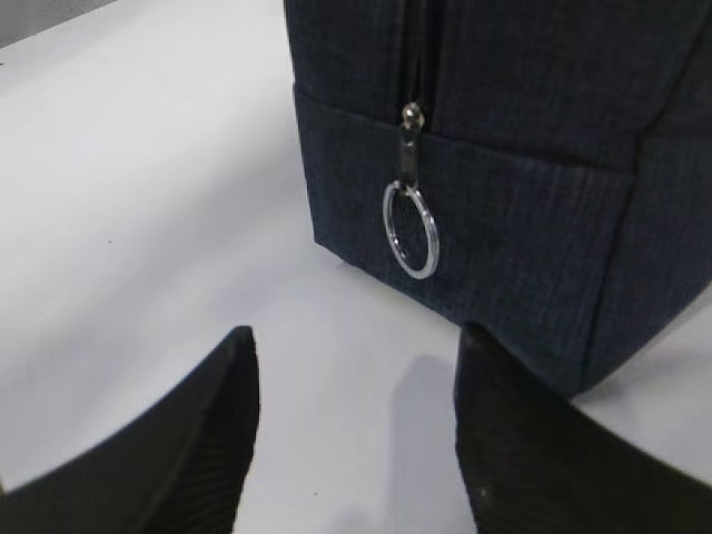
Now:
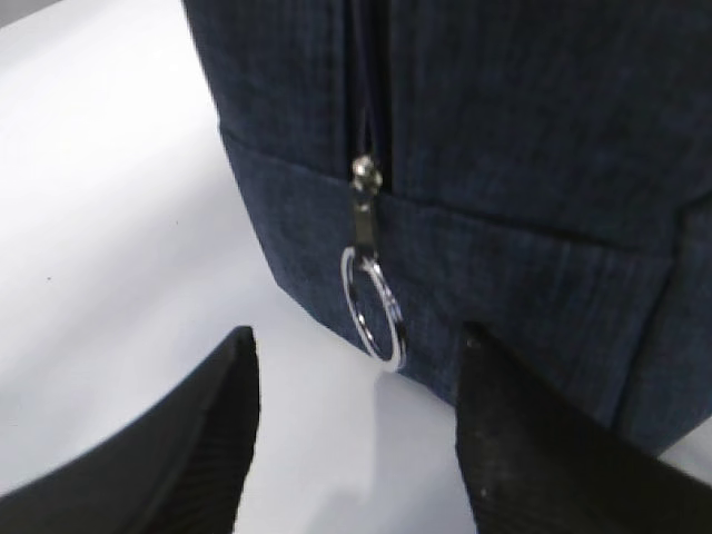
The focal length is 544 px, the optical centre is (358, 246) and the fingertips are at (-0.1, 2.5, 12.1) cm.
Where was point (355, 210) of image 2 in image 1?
[401, 148]
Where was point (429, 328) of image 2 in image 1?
[450, 254]
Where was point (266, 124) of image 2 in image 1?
[335, 81]
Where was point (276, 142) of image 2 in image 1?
[341, 96]
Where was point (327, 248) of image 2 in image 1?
[372, 188]
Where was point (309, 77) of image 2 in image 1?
[375, 41]
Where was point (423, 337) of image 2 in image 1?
[444, 263]
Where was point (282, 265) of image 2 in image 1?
[329, 211]
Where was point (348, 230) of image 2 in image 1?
[393, 168]
